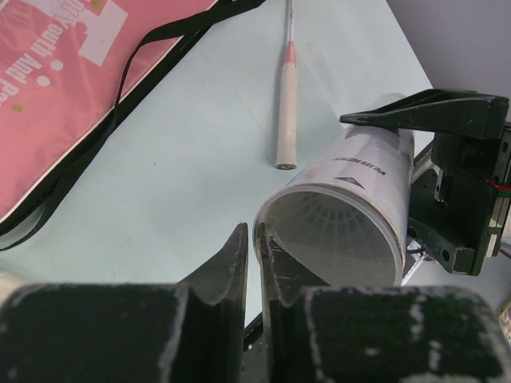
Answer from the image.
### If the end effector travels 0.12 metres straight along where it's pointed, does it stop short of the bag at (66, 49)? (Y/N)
Y.

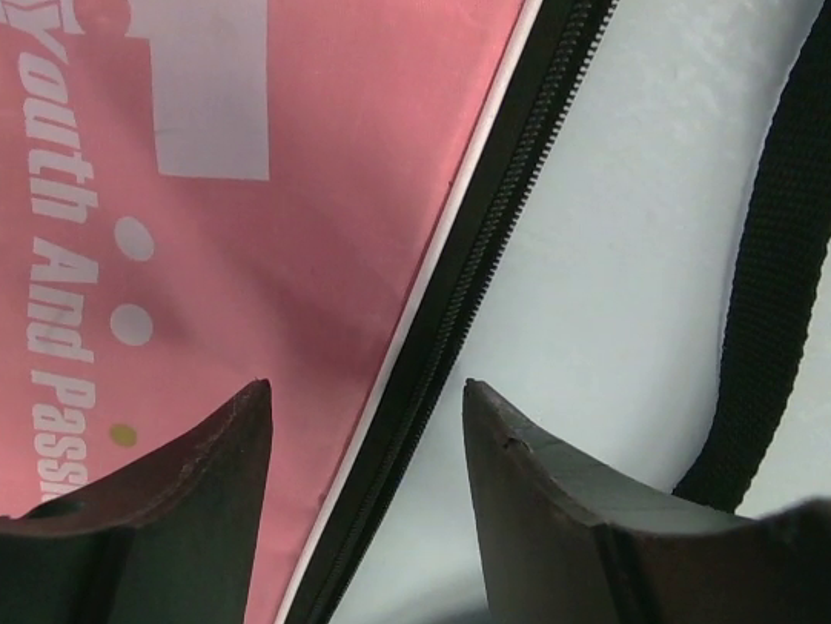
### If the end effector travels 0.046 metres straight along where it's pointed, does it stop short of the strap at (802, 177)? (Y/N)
N.

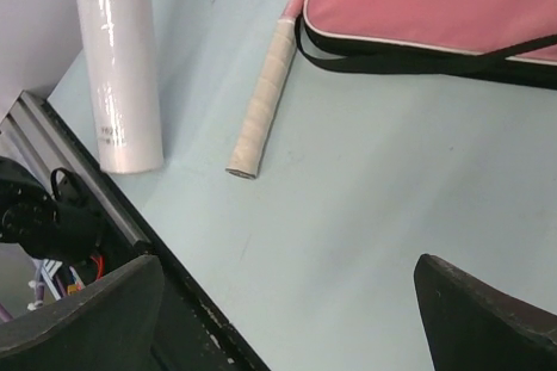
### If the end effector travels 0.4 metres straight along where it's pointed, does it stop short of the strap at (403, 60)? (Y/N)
N.

